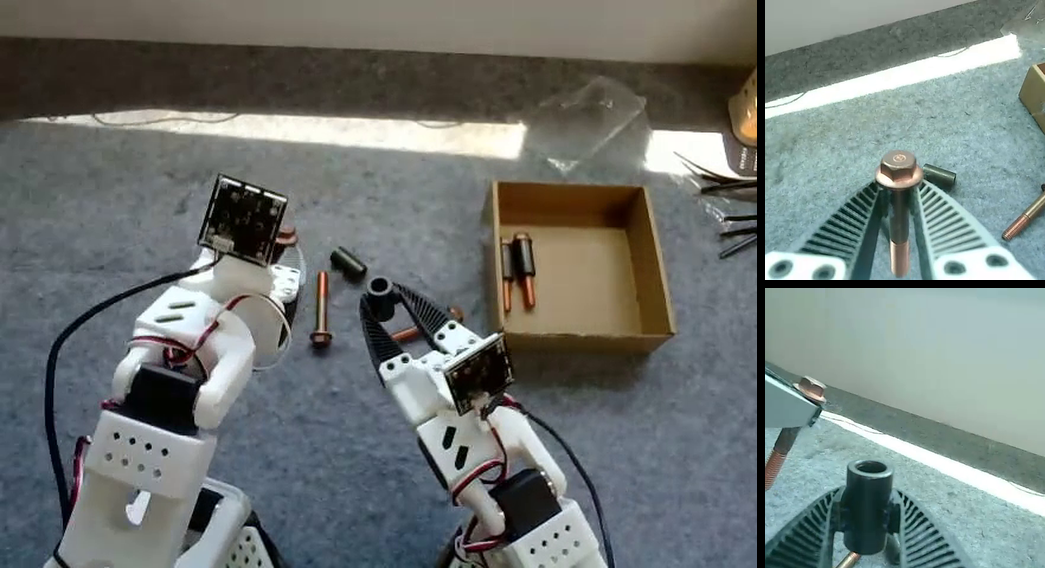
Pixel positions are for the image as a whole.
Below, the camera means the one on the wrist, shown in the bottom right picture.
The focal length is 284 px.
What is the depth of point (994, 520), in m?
0.31
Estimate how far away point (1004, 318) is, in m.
0.40
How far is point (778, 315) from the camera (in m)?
0.64
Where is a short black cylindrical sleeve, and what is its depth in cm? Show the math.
Location: (870, 481)
Edges: (859, 554), (869, 460)
Size in the image = √((869 − 859)² + (554 − 460)²) = 95 px
Real size ≈ 3.8 cm
Depth = focal length × real size / size in the image = 284 × 3.8 / 95 = 11.4 cm
